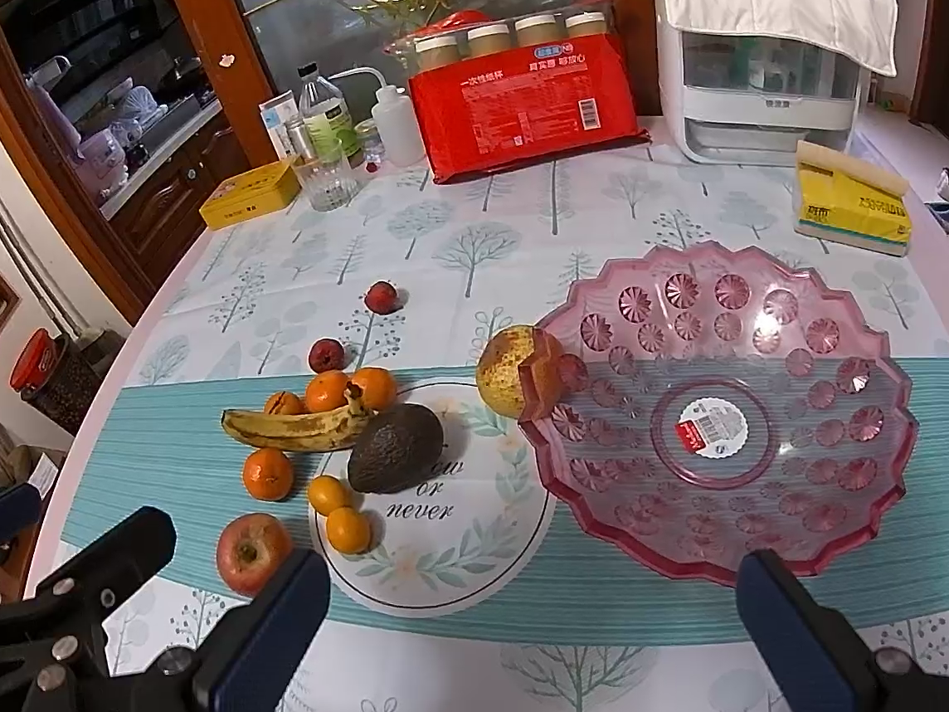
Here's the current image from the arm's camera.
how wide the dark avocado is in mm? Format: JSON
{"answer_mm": 67}

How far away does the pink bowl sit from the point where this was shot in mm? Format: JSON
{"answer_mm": 372}

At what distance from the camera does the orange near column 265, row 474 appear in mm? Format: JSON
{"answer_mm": 366}

